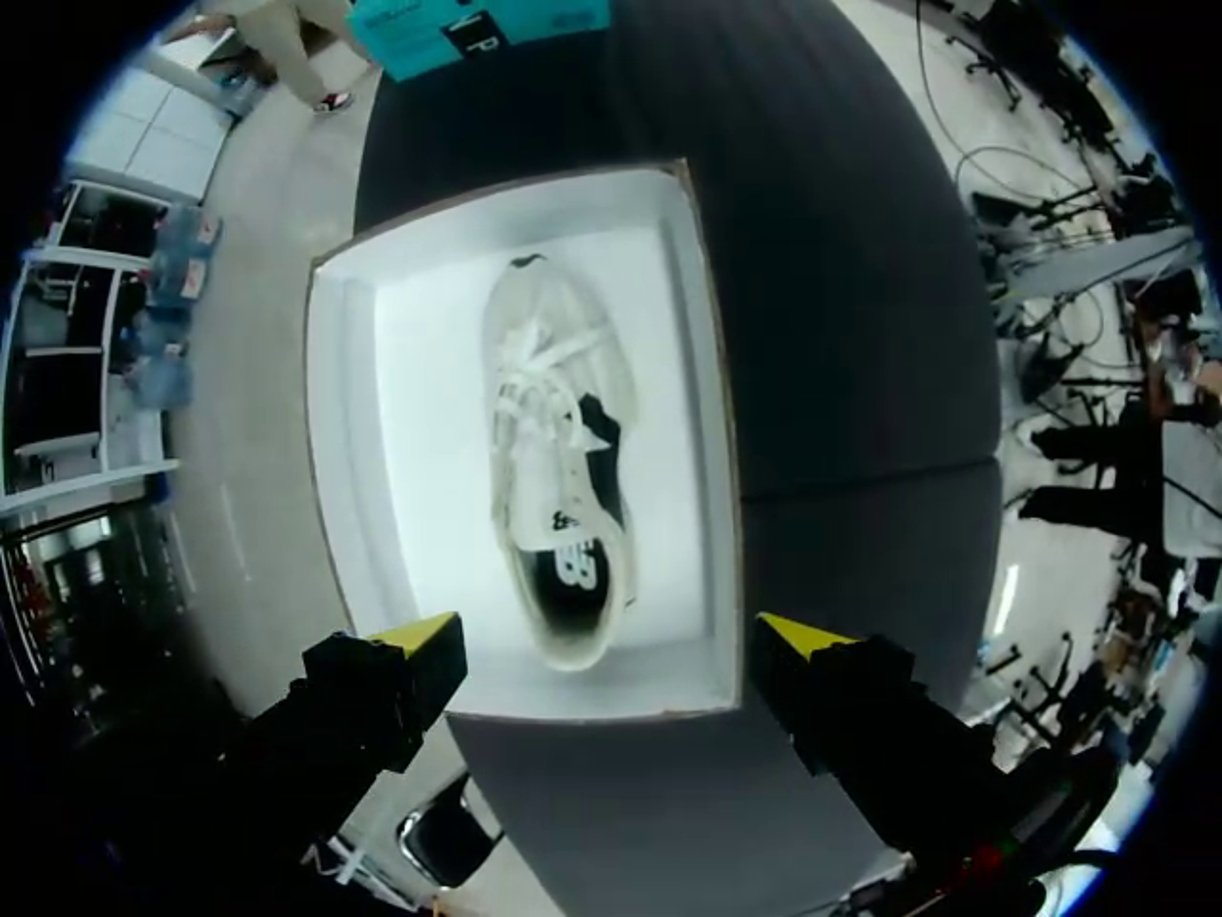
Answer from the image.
With respect to the sneaker @ column 562, row 400, what is the relative position of the white shoebox @ column 401, row 447 along the camera's left/right, up/down and forward/back axes? Round it. 16 centimetres left / 2 centimetres down / 9 centimetres forward
Does the sneaker have a width smaller than 10 centimetres? (Y/N) Y
